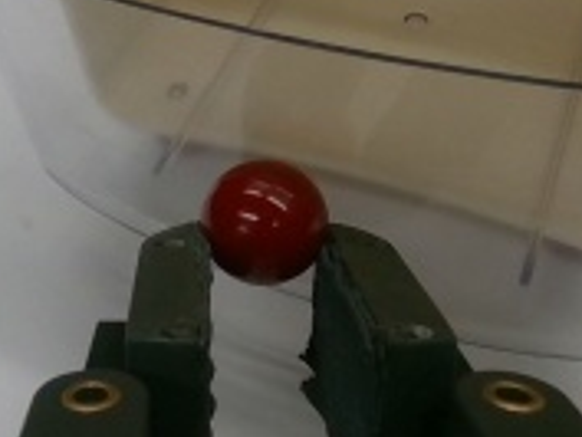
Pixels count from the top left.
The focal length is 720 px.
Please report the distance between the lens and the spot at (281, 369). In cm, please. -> 14.6
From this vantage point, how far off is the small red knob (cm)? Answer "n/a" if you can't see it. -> 10.0
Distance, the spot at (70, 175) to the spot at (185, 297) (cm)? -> 10.5
